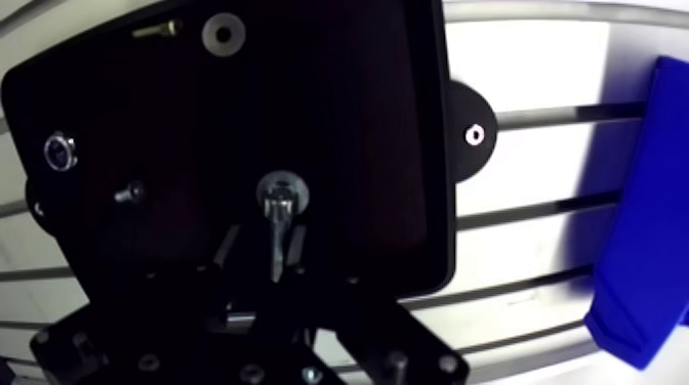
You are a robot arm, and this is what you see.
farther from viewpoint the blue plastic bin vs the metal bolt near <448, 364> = the blue plastic bin
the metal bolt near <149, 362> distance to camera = 8.0 centimetres
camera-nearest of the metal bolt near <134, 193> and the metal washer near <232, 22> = the metal washer
